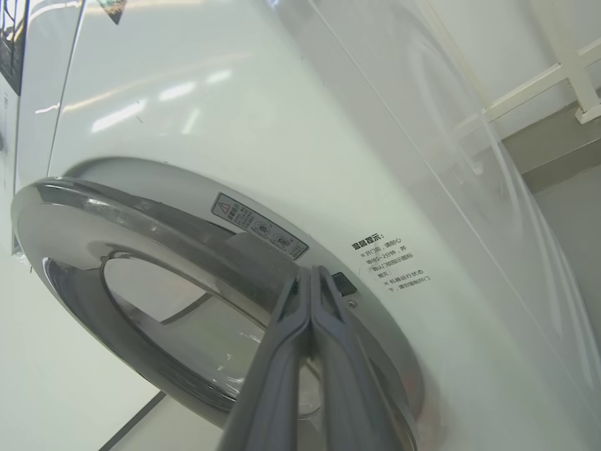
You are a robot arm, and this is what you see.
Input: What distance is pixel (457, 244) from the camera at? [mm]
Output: Pixel (457, 244) sits about 177 mm away.
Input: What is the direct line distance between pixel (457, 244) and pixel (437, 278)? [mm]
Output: The distance is about 22 mm.
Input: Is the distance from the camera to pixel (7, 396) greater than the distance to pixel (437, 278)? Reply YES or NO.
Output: YES
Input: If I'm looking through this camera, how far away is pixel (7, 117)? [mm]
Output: Depth: 255 mm.
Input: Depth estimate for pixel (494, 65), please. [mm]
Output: Pixel (494, 65) sits about 767 mm away.
